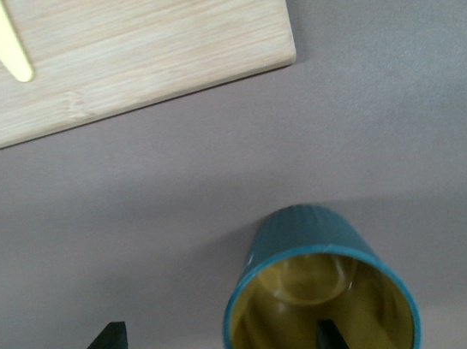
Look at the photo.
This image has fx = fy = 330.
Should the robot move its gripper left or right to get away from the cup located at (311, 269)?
left
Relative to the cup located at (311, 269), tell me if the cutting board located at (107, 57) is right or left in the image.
left
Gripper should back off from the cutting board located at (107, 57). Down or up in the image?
down
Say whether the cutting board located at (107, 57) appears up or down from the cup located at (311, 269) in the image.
up
